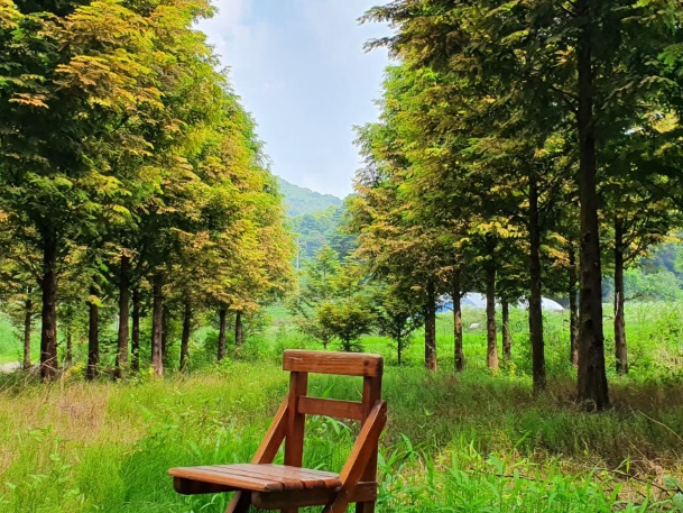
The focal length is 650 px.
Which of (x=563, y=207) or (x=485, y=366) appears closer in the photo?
(x=563, y=207)

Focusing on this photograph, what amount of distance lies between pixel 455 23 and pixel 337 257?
2756 cm

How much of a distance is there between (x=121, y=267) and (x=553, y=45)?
34.0 feet

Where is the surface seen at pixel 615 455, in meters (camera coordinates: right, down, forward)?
(2.53, 1.84, 6.22)

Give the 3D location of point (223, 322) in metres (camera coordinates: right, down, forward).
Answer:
(-4.38, 2.45, 23.79)

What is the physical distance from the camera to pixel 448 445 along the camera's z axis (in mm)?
6385

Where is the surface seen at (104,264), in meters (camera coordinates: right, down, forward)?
(-4.99, 0.17, 13.34)

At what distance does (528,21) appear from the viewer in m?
8.69

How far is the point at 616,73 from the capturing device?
895 cm

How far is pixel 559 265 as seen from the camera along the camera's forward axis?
1612cm

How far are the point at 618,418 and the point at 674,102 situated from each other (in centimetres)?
369

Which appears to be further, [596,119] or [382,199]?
[382,199]

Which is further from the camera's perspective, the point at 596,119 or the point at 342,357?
the point at 596,119

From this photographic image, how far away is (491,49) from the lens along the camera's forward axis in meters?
9.27

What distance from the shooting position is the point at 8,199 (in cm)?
920

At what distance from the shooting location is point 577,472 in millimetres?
5384

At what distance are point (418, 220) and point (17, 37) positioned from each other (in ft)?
29.9

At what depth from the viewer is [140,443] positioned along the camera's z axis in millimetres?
4859

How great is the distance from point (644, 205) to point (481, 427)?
253 inches

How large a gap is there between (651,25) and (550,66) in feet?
7.87

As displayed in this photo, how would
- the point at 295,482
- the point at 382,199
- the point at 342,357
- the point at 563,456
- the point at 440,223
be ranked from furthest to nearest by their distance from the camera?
the point at 382,199 > the point at 440,223 > the point at 563,456 > the point at 342,357 > the point at 295,482

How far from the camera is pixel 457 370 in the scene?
17.5m

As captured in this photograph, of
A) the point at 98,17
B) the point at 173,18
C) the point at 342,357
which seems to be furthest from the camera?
the point at 173,18
